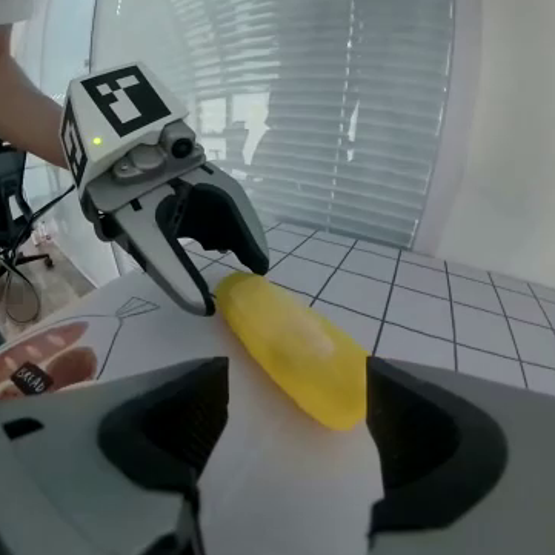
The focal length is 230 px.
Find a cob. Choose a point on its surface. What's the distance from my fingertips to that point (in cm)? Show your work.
Where the fingertips would meet: at (279, 358), depth ≈ 10.7 cm
Cob: at (294, 348), depth ≈ 12.9 cm
Forward = object depth − fingertip depth = 12.9 − 10.7 = 2.2 cm
Right of the fingertips ≈ 0.7 cm
Down from the fingertips ≈ 0.5 cm
Total distance = √(forward² + right² + down²) = √(2.2² + 0.7² + 0.5²) = 2.4 cm
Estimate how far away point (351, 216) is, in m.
0.382
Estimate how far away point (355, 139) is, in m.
0.332
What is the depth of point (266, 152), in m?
0.407
